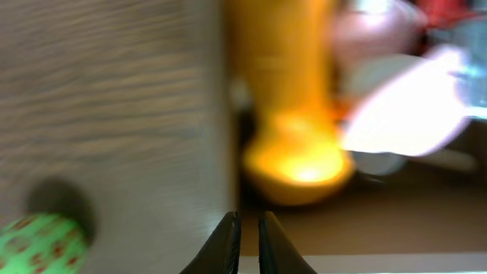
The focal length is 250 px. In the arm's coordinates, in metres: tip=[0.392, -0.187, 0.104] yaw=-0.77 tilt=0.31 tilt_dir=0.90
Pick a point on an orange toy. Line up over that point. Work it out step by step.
Orange toy: at (297, 162)
Where the gripper would land: (248, 159)
Error right in the image ≈ 0.029 m
Error up in the image ≈ 0.013 m
Image right, in the arm's axes = (cos(yaw), sin(yaw)) = (cos(-0.77), sin(-0.77)) = (0.718, -0.696)
Image up, in the arm's axes = (-sin(yaw), cos(yaw)) = (0.696, 0.718)
Move = error right · image right + error up · image up = 0.029 · (0.718, -0.696) + 0.013 · (0.696, 0.718) = (0.030, -0.011) m
New position = tip + move = (0.392, -0.187) + (0.030, -0.011) = (0.422, -0.198) m
Distance to move = √(0.030² + (-0.011)²) = 0.032 m
Already lined up (within 0.02 m)? 0.032 ≥ 0.02, so no
